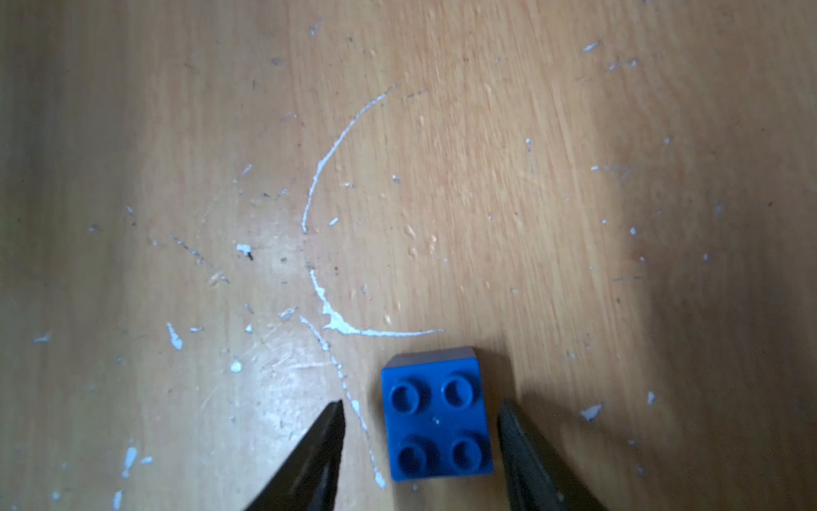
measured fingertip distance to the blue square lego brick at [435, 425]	0.9 cm.
